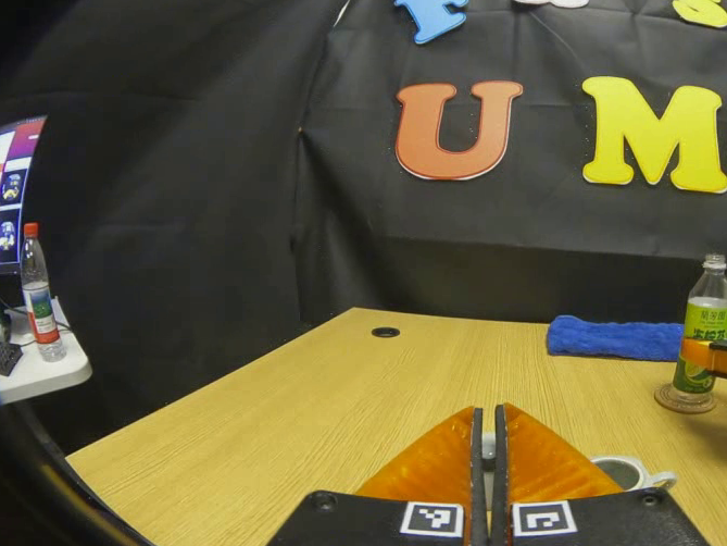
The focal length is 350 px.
Could you estimate how much farther the point at (362, 303) is from the camera than the point at (649, 460)?
(A) 3377mm (B) 710mm (C) 1549mm
B

distance camera the point at (486, 103)
(A) 704mm (B) 1119mm
A

Which is at less depth: the point at (383, 48) or the point at (608, 48)?
(A) the point at (383, 48) (B) the point at (608, 48)
B

I'm checking: the point at (469, 7) further than 340mm from the camera?
(A) Yes (B) No
A

How far is the point at (310, 410) from where the picture was taken?
(A) 371mm (B) 769mm
A

How much is the distance from the point at (383, 48) to the point at (362, 303)?
(A) 830mm (B) 1316mm (C) 524mm
A

how far is it the point at (469, 7) to the point at (486, 103)
(A) 838mm (B) 426mm
B

